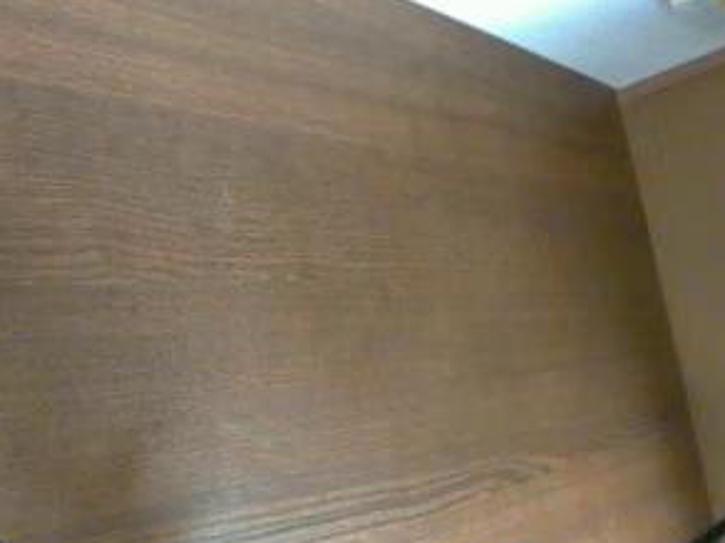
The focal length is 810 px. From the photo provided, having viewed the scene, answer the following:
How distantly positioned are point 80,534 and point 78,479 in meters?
0.025

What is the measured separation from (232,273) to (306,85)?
0.168m

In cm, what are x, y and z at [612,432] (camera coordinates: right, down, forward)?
(24.4, 16.1, 82.3)

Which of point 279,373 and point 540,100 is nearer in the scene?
point 279,373

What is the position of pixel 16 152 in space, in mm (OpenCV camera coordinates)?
(-170, -59, 381)

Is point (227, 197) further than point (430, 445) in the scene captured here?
No

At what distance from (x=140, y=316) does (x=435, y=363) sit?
0.266m

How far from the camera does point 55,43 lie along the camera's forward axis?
1.360 ft

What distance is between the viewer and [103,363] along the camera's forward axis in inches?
15.42

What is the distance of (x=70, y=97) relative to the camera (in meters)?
0.414

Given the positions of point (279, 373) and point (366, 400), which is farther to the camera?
point (366, 400)

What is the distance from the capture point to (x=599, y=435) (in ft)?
2.617

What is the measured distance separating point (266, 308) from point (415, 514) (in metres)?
0.184

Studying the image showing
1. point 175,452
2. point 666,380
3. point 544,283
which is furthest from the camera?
point 666,380

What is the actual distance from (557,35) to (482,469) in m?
0.468

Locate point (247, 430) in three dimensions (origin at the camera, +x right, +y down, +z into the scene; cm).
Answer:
(-6.7, 9.1, 45.5)

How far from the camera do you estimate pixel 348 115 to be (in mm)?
604

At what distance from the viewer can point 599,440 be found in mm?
795

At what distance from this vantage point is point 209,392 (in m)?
0.441

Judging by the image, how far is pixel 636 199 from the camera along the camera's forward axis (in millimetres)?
1027

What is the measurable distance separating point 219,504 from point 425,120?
15.11 inches

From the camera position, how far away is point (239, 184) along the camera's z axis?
49.7cm

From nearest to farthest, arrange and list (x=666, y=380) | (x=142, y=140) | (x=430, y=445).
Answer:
(x=142, y=140), (x=430, y=445), (x=666, y=380)
